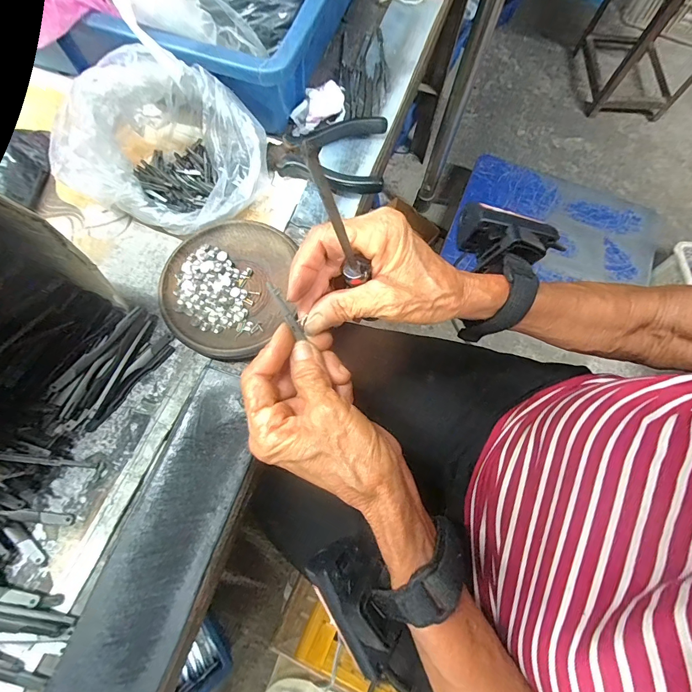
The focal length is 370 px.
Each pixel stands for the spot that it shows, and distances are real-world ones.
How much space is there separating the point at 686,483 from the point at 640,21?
197.8 centimetres

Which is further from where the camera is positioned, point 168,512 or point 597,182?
point 597,182

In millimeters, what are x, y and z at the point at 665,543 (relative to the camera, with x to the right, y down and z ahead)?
(160, 99, 187)

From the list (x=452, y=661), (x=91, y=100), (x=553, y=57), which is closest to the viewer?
(x=452, y=661)

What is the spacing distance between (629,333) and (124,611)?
39.5 cm

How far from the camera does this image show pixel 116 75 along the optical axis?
0.857 ft

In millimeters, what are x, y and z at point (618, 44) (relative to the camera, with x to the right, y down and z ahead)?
(949, -1049, 1301)

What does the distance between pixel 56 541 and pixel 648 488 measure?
363 mm

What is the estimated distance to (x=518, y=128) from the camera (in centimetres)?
124.5

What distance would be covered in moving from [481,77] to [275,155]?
1.338 meters

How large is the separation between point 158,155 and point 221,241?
114 millimetres

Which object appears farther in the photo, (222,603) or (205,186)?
(222,603)

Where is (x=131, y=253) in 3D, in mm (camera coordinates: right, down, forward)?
(-180, -78, 315)

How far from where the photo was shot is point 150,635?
0.219m

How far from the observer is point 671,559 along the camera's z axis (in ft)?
0.592

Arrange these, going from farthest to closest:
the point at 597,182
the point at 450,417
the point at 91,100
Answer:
the point at 597,182, the point at 450,417, the point at 91,100

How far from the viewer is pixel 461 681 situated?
0.194m

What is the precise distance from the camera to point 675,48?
139.6cm

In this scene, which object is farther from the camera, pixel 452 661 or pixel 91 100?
pixel 91 100

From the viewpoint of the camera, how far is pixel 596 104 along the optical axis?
3.999 feet

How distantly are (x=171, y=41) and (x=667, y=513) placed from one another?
0.449 metres

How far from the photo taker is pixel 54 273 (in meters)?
0.266

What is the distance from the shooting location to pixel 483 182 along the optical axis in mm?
1002
